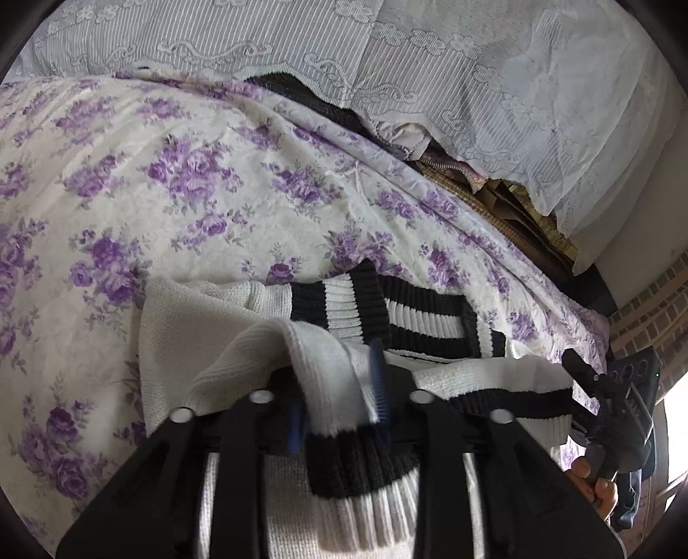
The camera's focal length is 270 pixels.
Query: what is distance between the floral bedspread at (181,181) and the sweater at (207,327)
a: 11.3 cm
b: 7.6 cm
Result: a
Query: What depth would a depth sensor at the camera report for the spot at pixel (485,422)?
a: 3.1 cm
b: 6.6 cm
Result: b
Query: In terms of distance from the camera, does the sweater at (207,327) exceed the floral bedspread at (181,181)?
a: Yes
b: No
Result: b
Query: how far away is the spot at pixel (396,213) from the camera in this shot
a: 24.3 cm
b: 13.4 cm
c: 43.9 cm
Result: a
